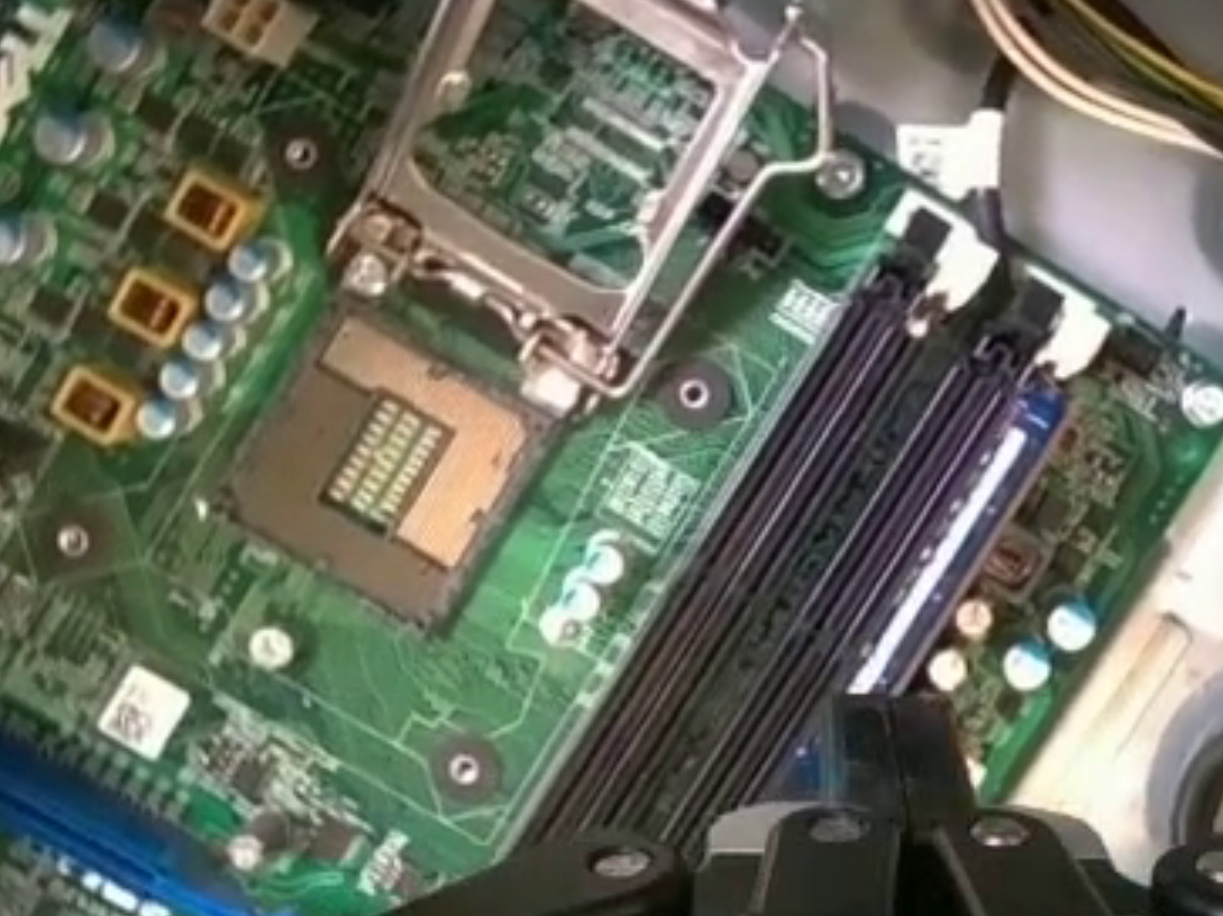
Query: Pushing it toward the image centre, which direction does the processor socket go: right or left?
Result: right
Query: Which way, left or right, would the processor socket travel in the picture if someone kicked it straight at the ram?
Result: right
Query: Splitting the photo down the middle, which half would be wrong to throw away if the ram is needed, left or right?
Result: right
